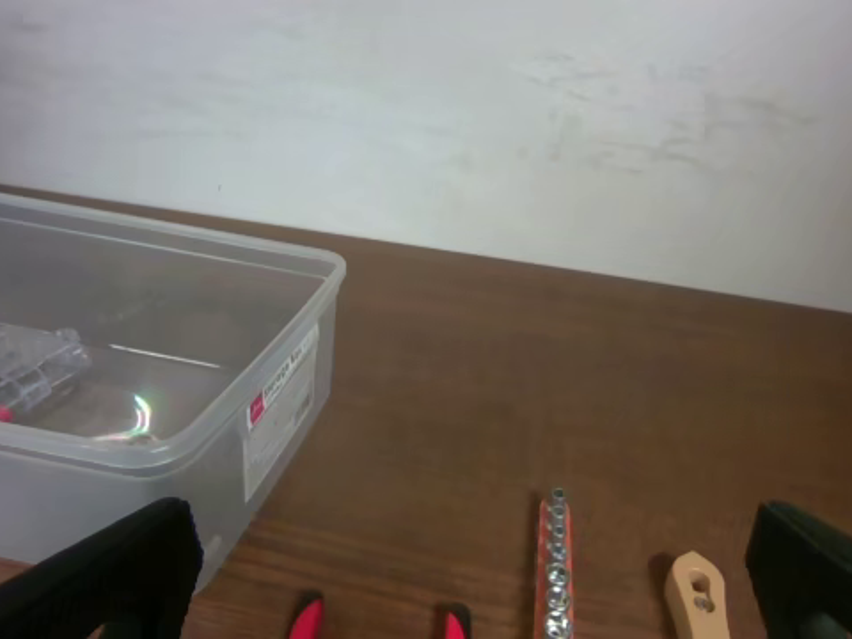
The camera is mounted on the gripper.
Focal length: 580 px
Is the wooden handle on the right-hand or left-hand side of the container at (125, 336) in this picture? Right.
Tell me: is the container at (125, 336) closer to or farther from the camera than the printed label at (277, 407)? Farther.
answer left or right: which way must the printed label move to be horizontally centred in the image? Right.
